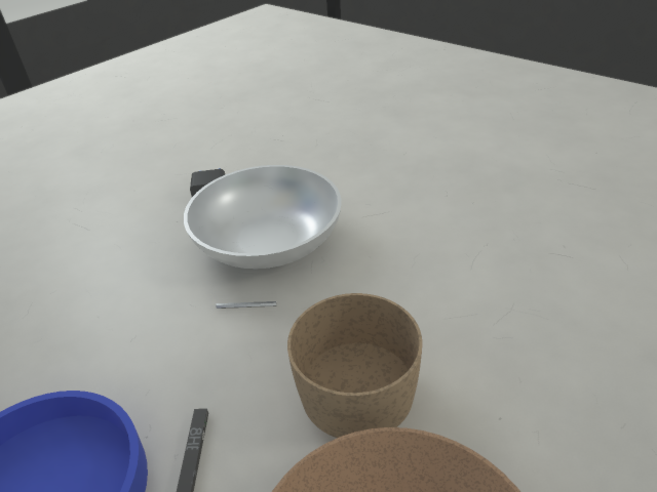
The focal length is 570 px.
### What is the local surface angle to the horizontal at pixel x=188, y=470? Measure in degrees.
1

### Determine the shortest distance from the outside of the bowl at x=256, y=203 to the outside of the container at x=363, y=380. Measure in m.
0.070

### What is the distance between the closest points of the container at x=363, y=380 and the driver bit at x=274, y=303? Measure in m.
0.060

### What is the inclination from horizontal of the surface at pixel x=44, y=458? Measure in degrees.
0

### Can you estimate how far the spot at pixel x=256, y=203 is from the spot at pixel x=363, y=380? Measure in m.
0.216

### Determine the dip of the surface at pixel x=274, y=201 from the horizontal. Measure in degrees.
37

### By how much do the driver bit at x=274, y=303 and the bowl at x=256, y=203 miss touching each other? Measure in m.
0.026

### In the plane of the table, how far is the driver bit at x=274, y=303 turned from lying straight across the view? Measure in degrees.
1

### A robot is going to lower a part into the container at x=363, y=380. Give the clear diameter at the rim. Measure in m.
0.074

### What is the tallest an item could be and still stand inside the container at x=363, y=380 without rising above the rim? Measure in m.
0.041

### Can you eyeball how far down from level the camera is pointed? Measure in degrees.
39

